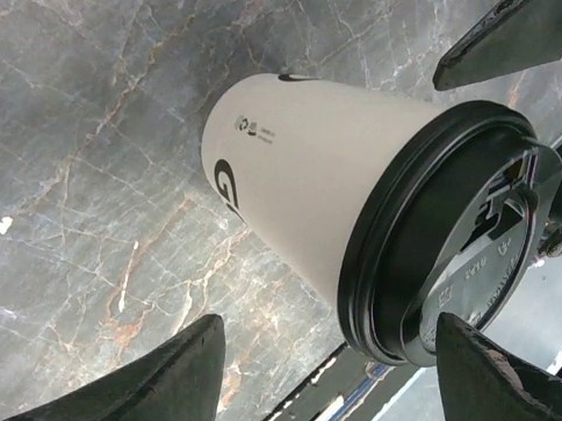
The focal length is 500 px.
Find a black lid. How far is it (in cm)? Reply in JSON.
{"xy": [451, 220], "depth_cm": 12.8}
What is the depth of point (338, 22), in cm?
22.6
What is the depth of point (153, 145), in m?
0.193
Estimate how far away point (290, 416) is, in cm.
35.4
